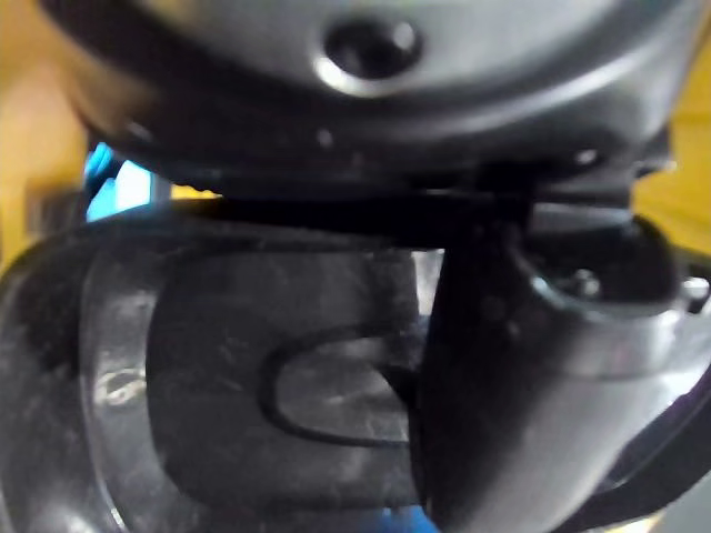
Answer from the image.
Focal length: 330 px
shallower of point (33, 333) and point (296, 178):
point (296, 178)
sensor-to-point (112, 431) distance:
9.5 cm
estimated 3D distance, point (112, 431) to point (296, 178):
9.8 cm
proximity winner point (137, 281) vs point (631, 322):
point (631, 322)
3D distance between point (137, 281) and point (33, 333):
2.3 cm
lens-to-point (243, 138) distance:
4.3 cm
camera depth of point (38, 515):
7.8 cm
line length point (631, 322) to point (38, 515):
12.8 cm
